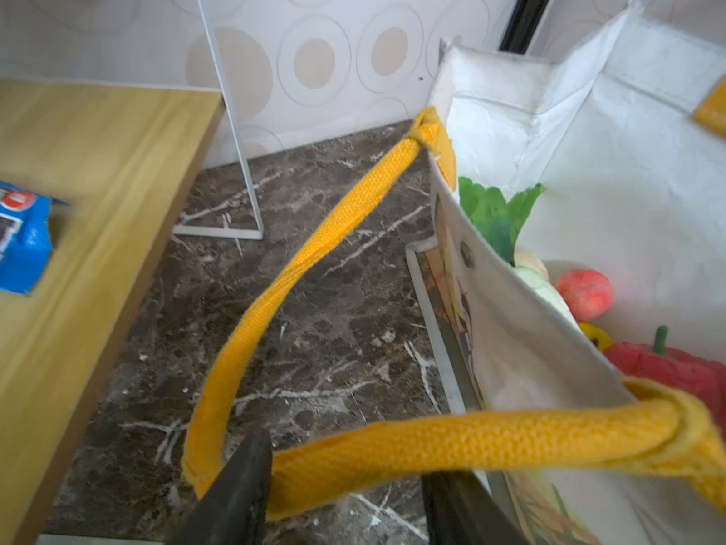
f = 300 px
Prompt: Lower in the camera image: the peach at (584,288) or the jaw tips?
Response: In the camera image, the jaw tips appear lower than the peach at (584,288).

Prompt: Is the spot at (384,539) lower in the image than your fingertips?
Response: Yes.

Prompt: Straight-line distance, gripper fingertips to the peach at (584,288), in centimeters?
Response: 25.6 cm away.

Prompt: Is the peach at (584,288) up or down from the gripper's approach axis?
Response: You'd move down.

